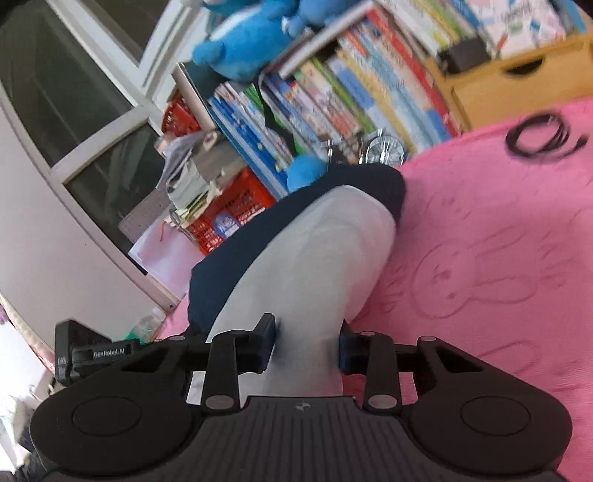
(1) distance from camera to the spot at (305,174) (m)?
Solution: 0.435 meters
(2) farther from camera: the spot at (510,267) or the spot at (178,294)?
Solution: the spot at (178,294)
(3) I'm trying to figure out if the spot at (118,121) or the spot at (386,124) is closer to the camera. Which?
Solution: the spot at (386,124)
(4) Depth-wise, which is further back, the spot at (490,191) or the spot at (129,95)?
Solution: the spot at (129,95)
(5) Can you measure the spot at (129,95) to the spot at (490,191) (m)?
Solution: 1.009 meters
